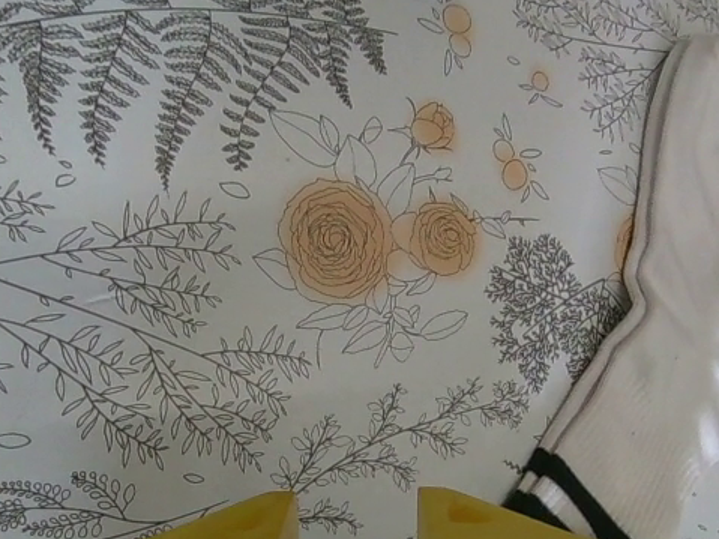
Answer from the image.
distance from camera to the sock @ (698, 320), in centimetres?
Approximately 26.7 cm.
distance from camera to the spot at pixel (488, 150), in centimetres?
Approximately 22.3 cm.
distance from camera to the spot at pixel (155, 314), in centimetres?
Approximately 16.1 cm.
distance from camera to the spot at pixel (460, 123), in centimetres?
Approximately 21.8 cm.
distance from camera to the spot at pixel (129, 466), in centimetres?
Approximately 15.3 cm.
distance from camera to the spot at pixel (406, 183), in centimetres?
Approximately 20.4 cm.
